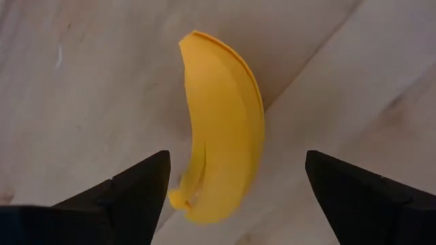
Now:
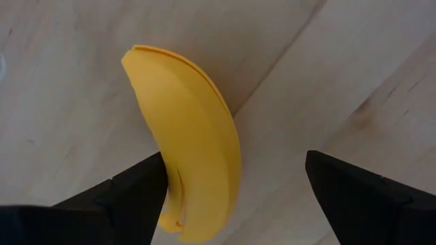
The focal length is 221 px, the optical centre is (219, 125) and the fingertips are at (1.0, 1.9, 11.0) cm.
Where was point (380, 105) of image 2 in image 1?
[412, 102]
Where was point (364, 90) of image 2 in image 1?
[395, 89]
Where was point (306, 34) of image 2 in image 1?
[342, 32]
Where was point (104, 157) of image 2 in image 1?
[140, 144]
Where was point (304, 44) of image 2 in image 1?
[338, 42]
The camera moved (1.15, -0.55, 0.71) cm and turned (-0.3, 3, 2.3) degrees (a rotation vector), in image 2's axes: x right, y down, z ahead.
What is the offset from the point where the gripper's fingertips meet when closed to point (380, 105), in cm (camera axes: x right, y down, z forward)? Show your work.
In image 1: (412, 102)
Lens distortion: small
With the camera's turn undone = (412, 102) rotated by (0.3, -3, -2.3) degrees = (392, 95)
Disparity in x = 392 − 380 = 12 px
Pixels from centre = 392 − 219 = 173 px
Depth = (focal length × move right − pixels from centre × move ahead) ÷ disparity = (221 × 1.15 − 173 × 0.71) ÷ 12 = (254.15 − 122.83) ÷ 12 = 131.32 ÷ 12 = 10.9 cm
Right of the camera = (x − centre x) × depth ÷ focal length = (380 − 219) × 10.9 ÷ 221 = 7.9 cm
Down from the camera = (y − centre y) × depth ÷ focal length = (105 − 125) × 10.9 ÷ 221 = -1.0 cm
Offset = (right, down, depth) − fingertips = (7.9, -1.0, 10.9) − (1.0, 1.9, 11.0) = (6.9, -2.9, -0.1) cm
Would the fingertips close on that exact spot? no
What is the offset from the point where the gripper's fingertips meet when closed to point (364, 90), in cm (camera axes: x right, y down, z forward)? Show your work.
In image 1: (395, 89)
Lens distortion: small, but there's too little parallax to triangulate reliably
Estimated depth ≈ 11.1 cm
Right of the camera = (x − centre x) × depth ÷ focal length = (364 − 219) × 11.1 ÷ 221 = 7.3 cm
Down from the camera = (y − centre y) × depth ÷ focal length = (90 − 125) × 11.1 ÷ 221 = -1.8 cm
Offset = (right, down, depth) − fingertips = (7.3, -1.8, 11.1) − (1.0, 1.9, 11.0) = (6.3, -3.7, 0.1) cm
Would the fingertips close on that exact spot? no
